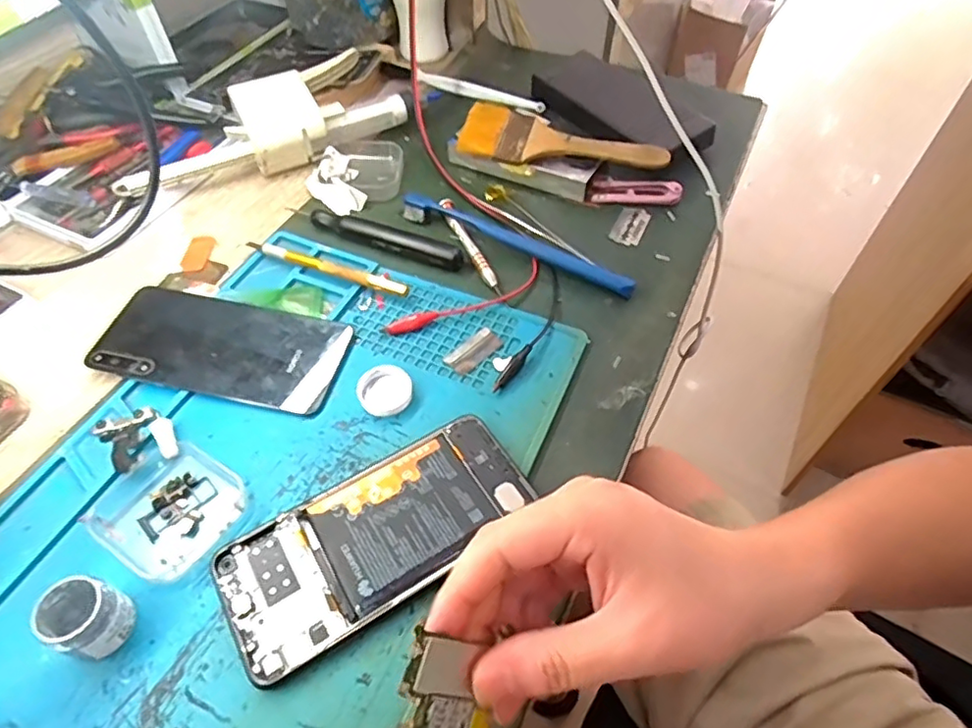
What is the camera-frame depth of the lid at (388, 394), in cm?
36.3
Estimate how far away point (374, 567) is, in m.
0.301
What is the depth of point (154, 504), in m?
0.310
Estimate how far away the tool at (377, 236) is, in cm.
44.8
